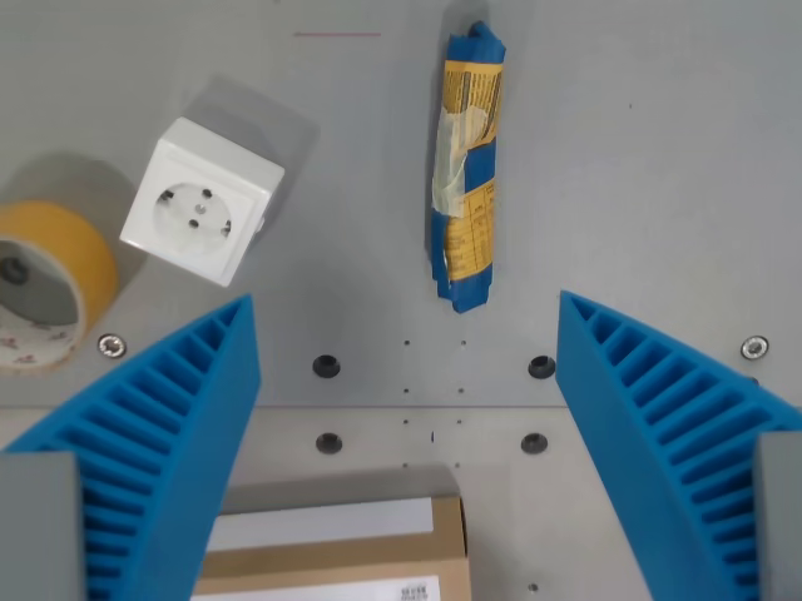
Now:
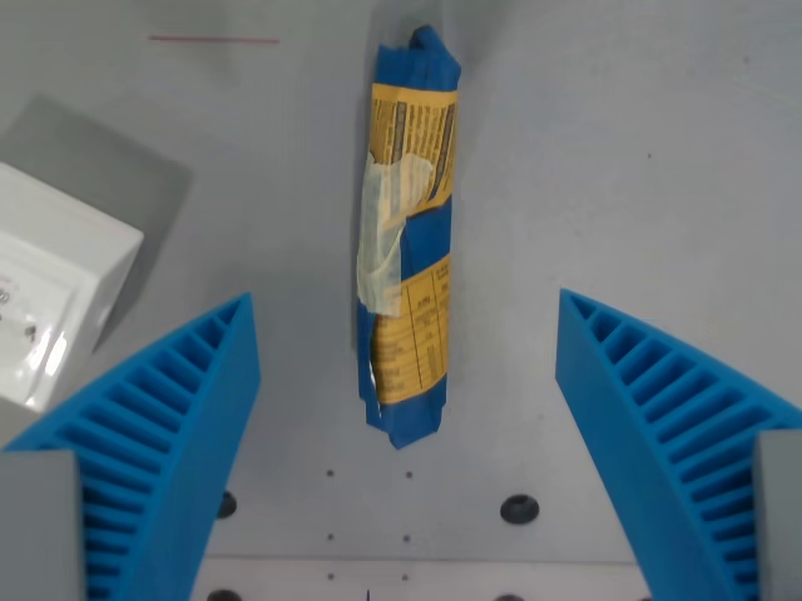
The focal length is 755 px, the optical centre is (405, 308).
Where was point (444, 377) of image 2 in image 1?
[491, 264]
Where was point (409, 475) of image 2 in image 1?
[463, 342]
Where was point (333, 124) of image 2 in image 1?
[415, 88]
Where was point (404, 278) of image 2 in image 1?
[466, 191]
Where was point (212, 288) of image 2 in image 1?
[328, 207]
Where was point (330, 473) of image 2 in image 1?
[406, 343]
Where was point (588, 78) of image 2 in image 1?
[587, 52]
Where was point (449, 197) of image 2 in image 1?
[494, 136]
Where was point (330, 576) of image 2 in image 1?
[405, 421]
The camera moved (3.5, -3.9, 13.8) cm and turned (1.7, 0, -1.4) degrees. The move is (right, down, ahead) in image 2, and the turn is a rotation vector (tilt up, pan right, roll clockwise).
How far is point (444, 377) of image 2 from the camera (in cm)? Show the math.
Match in image 1: (491, 264)
Lens distortion: small
Without the rotation = (491, 264) rotated by (-1.7, 0, 1.4) degrees = (492, 289)
Shift in y = 289 - 377 = -88 px
Pixels from centre = 289 - 308 = -19 px
Depth = (focal length * move down - pixels from centre * move ahead) / shift = (755 * (-3.9) - (-19) * 13.8) / (-88) = (-2944.5 - (-262.2)) / (-88) = -2682.3 / (-88) = 30.5 cm
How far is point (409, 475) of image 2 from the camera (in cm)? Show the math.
Match in image 1: (463, 342)
Lens distortion: small
Without the rotation = (463, 342) rotated by (-1.7, 0, 1.4) degrees = (462, 366)
Shift in y = 366 - 475 = -109 px
Pixels from centre = 366 - 308 = 58 px
Depth = (focal length * move down - pixels from centre * move ahead) / shift = (755 * (-3.9) - 58 * 13.8) / (-109) = (-2944.5 - 800.4) / (-109) = -3744.9 / (-109) = 34.4 cm
